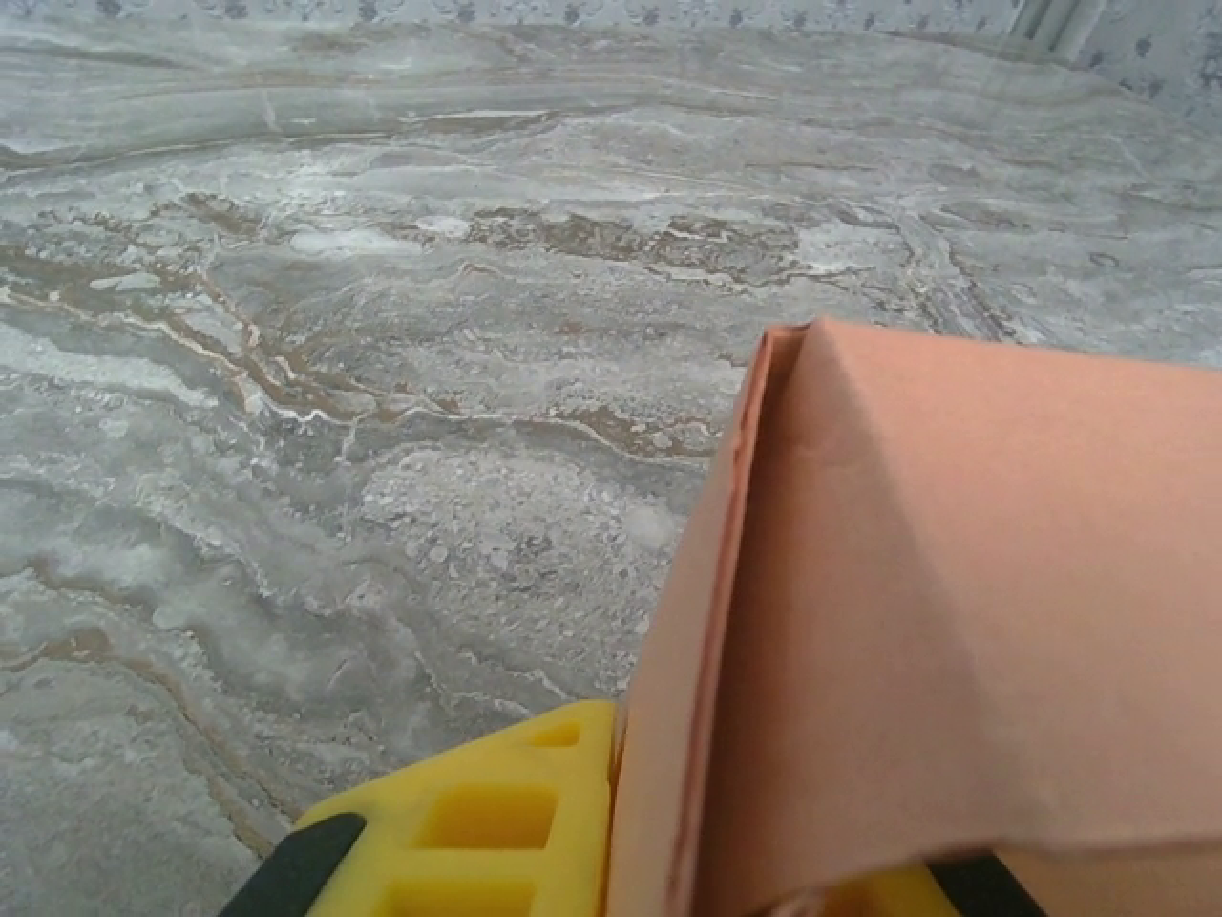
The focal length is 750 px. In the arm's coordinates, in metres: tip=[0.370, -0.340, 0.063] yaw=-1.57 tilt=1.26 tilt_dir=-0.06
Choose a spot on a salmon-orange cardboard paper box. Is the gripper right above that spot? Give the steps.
Salmon-orange cardboard paper box: pixel (919, 463)
Where the gripper would land: (630, 741)
Gap right in the picture ≈ 0.006 m
Gap up in the picture ≈ -0.011 m (measured in the arm's xy plane; from this camera angle, the point appears above the landing spot)
Picture right, in the arm's axes = (cos(yaw), sin(yaw)) = (cos(-1.57), sin(-1.57)) = (0.001, -1.000)
Picture up, in the arm's axes = (-sin(yaw), cos(yaw)) = (1.000, 0.001)
Move = gap right * picture right + gap up * picture up = 0.006 * (0.001, -1.000) + (-0.011) * (1.000, 0.001) = (-0.011, -0.006) m
New position = tip + move = (0.370, -0.340) + (-0.011, -0.006) = (0.359, -0.346) m
Distance to move = sqrt((-0.011)^2 + (-0.006)^2) = 0.013 m
Lined up (within 0.02 m)? 0.013 < 0.02, so yes
